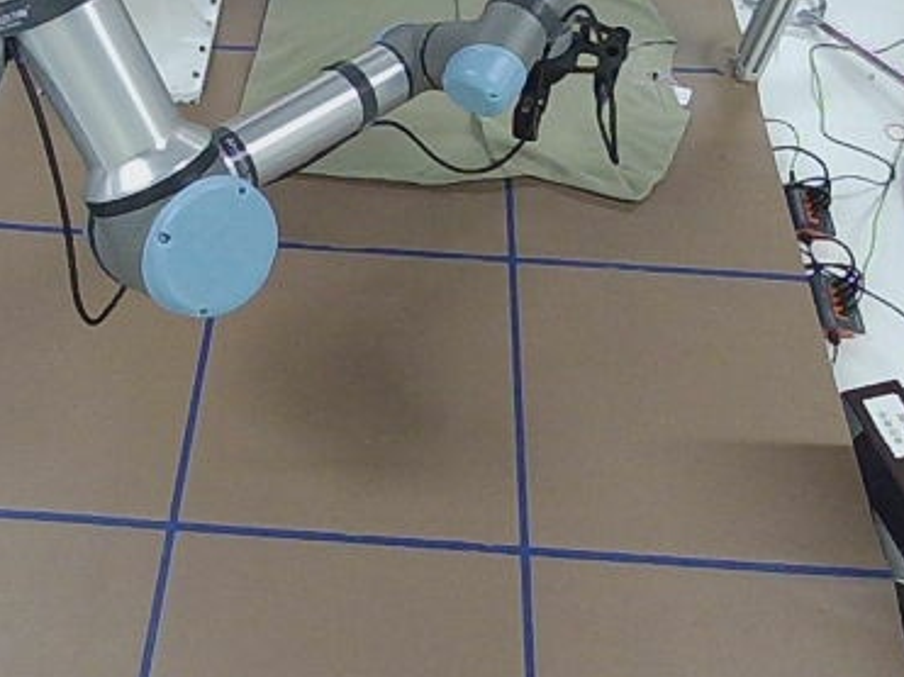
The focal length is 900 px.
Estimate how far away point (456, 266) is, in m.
1.225
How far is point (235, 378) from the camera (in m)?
1.126
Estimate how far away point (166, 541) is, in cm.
100.6
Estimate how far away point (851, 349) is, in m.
1.271
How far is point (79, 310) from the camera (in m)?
1.182
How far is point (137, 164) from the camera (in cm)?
68.3
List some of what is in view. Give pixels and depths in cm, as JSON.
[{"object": "long reacher grabber tool", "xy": [815, 6], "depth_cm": 168.8}]
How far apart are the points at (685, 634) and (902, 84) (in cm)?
112.4
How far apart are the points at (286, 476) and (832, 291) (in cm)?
82.6
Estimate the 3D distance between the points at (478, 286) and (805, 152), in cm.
65.7
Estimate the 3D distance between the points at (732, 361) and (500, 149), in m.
0.436
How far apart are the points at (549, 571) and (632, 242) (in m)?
0.487
